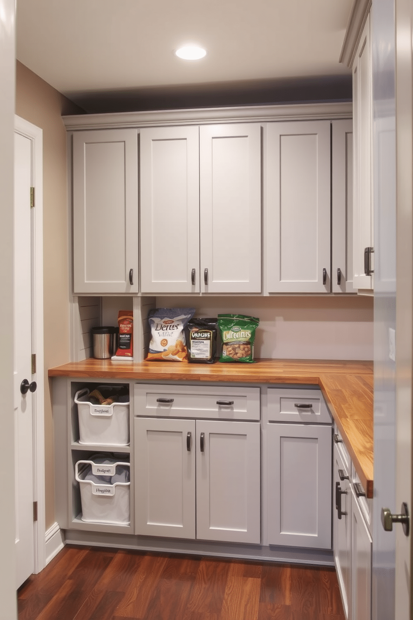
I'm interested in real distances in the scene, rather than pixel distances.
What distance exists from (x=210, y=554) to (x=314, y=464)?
0.76 meters

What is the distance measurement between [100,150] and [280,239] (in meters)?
1.19

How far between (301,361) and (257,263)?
0.69 meters

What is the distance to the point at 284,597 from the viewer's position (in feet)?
7.89

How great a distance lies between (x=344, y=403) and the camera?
2.08 m

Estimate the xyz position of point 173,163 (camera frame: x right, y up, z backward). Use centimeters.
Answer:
(-19, 85, -299)

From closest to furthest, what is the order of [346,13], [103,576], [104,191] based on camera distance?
[346,13]
[103,576]
[104,191]

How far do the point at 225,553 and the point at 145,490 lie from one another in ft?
1.81

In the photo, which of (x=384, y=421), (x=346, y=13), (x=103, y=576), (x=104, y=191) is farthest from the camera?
(x=104, y=191)

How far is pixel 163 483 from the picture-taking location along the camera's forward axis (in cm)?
282

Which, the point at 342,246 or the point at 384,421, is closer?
the point at 384,421

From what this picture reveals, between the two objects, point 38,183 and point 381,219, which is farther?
point 38,183

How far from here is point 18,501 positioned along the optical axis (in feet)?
8.08

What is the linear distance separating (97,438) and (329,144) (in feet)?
6.88

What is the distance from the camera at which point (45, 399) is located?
2.81 metres

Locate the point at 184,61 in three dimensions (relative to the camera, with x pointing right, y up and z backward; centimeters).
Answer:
(-11, 126, -261)

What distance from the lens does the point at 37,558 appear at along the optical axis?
2631 millimetres

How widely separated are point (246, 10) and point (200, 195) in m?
1.03

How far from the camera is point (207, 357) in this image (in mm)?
3074

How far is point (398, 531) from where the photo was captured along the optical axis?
0.85 m

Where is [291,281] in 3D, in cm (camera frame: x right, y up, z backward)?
(48, 16, -293)

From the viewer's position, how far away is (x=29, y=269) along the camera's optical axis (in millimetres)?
2609

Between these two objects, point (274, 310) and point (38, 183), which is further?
point (274, 310)
